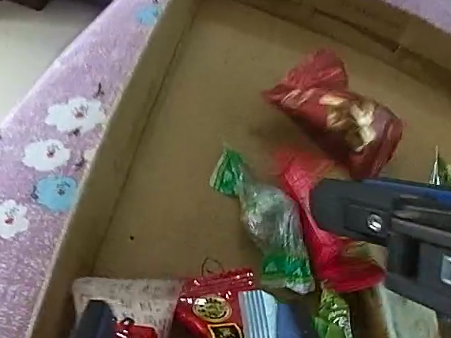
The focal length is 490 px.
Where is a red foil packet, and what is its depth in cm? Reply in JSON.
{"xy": [357, 130], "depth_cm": 20.2}
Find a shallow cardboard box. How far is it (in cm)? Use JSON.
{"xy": [243, 16], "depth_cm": 26.2}
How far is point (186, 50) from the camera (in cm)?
23.9
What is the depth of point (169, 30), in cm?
21.6
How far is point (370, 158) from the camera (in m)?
0.204
